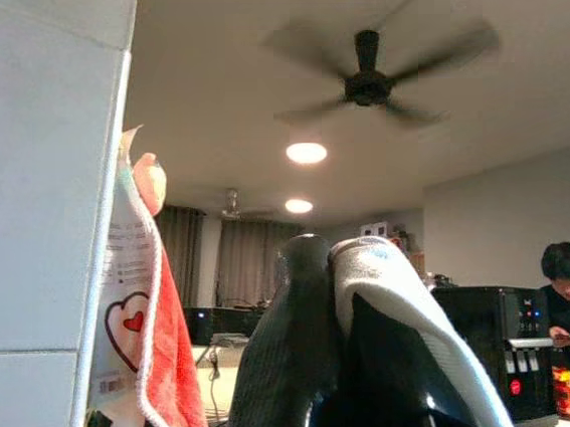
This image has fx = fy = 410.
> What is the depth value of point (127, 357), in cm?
Maybe 46.1 cm.
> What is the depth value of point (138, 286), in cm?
Maybe 47.9 cm.
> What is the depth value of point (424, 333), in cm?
Maybe 6.6 cm.
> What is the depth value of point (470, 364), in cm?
Maybe 6.4 cm.
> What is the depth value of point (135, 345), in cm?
Maybe 46.6 cm.
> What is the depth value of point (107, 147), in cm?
Maybe 41.3 cm.
